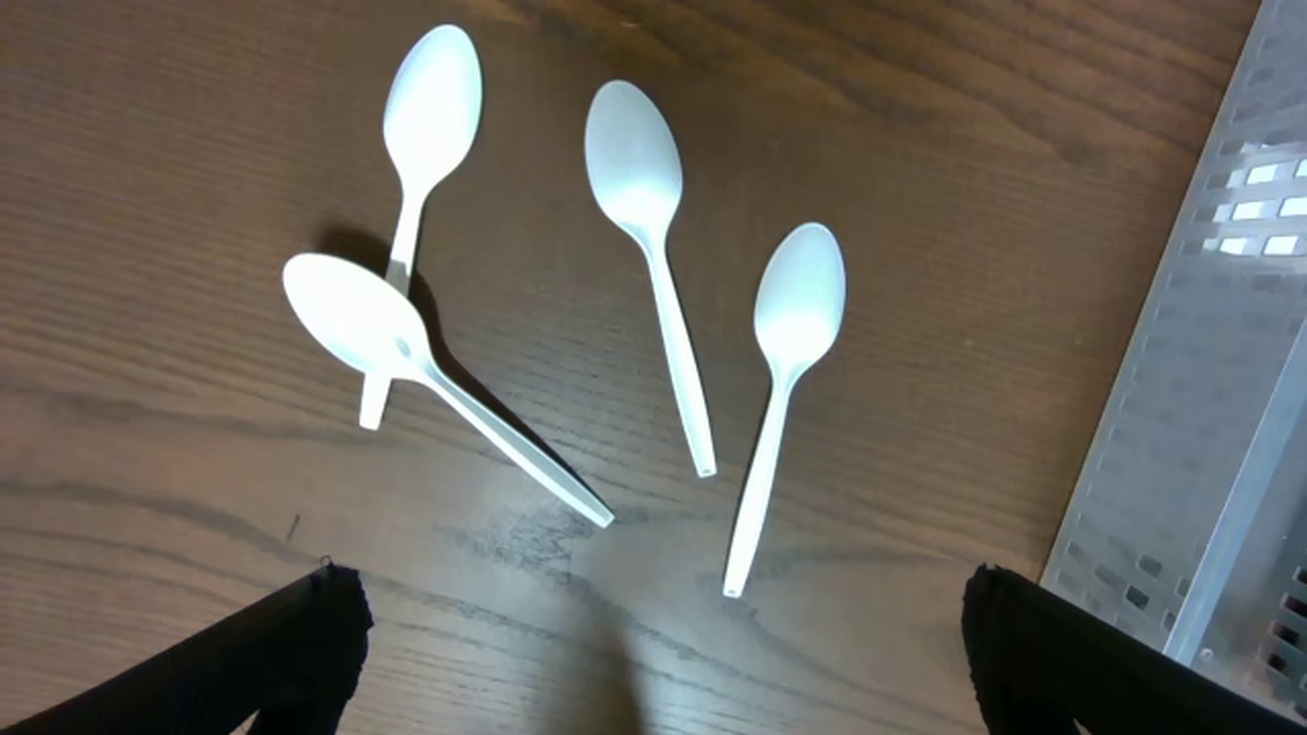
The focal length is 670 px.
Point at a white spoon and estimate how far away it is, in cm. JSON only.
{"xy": [634, 162], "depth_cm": 26.6}
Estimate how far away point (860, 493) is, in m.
0.30
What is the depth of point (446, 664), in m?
0.31
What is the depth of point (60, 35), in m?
0.26
